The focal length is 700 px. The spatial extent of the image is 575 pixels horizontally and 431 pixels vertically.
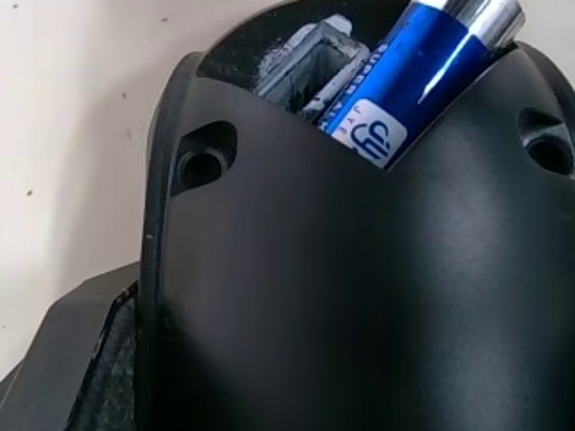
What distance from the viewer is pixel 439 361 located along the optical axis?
0.07m

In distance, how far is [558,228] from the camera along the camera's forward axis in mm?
80

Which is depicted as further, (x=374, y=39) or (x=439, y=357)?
(x=374, y=39)

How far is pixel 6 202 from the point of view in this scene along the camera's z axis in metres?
0.11

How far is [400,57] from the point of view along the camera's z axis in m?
0.09

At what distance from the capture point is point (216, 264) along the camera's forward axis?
0.08 metres

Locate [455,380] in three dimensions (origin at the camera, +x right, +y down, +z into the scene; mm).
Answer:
(18, 17, 73)

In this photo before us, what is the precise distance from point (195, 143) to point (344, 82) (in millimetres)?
21

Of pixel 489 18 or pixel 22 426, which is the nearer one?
pixel 22 426

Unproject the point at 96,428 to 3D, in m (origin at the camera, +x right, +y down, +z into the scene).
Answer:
(-0.017, 0.020, 0.065)

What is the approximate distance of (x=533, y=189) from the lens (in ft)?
0.27

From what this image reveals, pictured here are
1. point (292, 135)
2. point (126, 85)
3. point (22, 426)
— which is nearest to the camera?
point (22, 426)

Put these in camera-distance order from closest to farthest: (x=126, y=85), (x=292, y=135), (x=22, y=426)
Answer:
(x=22, y=426)
(x=292, y=135)
(x=126, y=85)

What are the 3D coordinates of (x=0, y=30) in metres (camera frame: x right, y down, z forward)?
(-0.048, -0.031, 0.117)

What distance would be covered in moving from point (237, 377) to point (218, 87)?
0.04m

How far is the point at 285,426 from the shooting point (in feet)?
0.23

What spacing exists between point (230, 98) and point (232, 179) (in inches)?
0.44

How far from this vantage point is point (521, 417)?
0.234 feet

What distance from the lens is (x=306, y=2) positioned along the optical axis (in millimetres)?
97

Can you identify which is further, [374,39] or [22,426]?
[374,39]

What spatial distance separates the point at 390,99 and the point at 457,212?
1.6 cm
